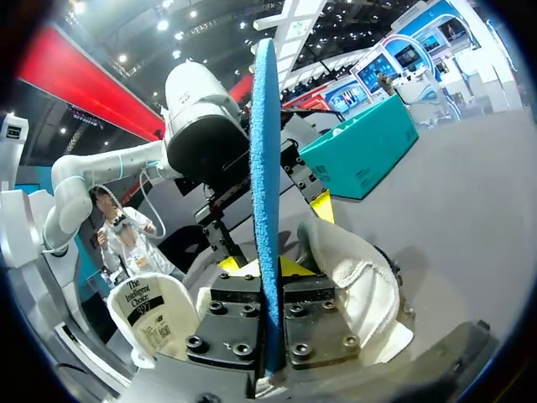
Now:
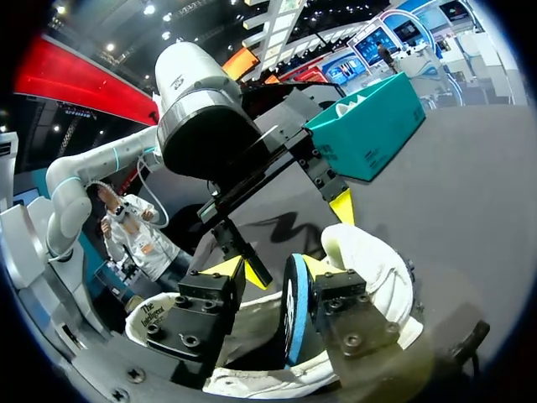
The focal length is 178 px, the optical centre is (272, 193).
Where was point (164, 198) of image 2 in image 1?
[162, 214]
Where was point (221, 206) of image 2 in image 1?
[214, 208]
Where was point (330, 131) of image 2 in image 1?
[323, 151]
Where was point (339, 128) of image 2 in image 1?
[332, 149]
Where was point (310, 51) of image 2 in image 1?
[314, 79]
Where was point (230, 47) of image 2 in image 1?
[237, 72]
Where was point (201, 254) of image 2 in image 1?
[195, 271]
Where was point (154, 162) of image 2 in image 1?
[157, 175]
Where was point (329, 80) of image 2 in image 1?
[331, 108]
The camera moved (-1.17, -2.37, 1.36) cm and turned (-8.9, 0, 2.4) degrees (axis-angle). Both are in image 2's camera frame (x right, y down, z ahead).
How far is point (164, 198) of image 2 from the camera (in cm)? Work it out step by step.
Same point in image 1: (162, 214)
Lens distortion: too large to triangulate
Depth by eye ≈ 229.6 cm
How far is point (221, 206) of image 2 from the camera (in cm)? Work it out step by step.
Same point in image 1: (214, 208)
Lens distortion: small
Corrected for the turn = (214, 208) rotated by (8.9, 0, -2.4) degrees = (214, 183)
Disparity in y = 183 - 206 = -23 px
Pixels from centre = 183 - 193 = -10 px
Depth = (focal length · move down - pixels from centre · move ahead) / disparity = (178 · (-2.37) - (-10) · 1.36) / (-23) = (-421.86 - (-13.6)) / (-23) = -408.26 / (-23) = 17.8 cm
